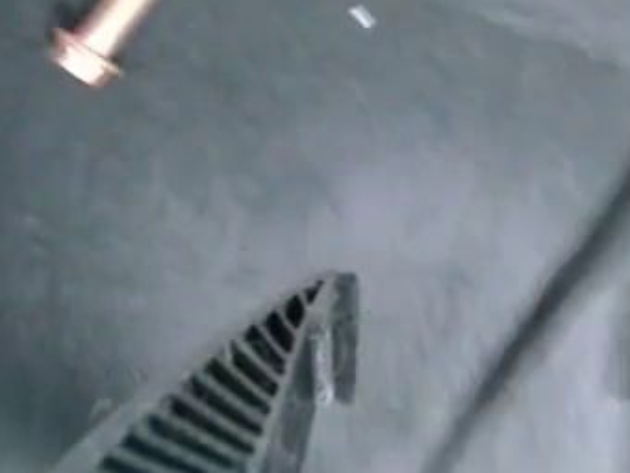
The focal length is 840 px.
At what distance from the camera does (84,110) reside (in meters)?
0.278

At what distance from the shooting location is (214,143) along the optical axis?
277 mm

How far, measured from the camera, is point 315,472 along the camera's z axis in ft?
0.962

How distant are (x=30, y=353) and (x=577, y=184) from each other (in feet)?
0.622

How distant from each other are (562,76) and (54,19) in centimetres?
16.6

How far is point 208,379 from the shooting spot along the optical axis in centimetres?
10.7

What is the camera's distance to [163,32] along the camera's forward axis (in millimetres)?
273

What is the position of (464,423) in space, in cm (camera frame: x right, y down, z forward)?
(5.1, 6.3, 28.9)

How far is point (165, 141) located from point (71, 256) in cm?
4.9

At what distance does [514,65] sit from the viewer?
26.8 centimetres

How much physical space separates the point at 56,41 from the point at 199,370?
197mm

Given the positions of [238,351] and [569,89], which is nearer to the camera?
[238,351]

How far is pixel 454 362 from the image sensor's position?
285 mm

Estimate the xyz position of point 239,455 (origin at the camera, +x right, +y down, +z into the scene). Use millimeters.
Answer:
(-8, 24, 98)

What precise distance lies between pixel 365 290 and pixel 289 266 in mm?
27

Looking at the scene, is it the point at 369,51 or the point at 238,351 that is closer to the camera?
the point at 238,351

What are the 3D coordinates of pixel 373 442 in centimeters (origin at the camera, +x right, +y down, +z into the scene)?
(2.0, 6.9, 29.1)

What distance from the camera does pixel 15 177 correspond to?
28.3 centimetres

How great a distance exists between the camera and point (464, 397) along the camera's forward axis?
0.942 feet

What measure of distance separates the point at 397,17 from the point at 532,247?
0.088 meters

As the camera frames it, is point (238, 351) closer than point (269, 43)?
Yes
